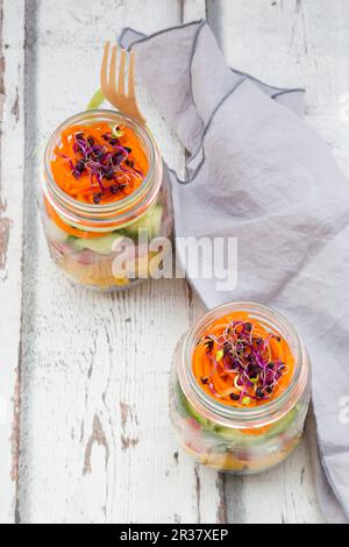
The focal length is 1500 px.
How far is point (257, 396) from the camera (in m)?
1.037
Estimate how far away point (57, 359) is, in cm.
114.4
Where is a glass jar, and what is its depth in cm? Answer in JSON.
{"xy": [105, 219], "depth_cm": 106.5}
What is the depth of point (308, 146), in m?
1.132
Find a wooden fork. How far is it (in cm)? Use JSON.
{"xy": [119, 83], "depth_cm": 108.9}
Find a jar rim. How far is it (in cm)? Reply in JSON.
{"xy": [242, 412], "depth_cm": 101.7}
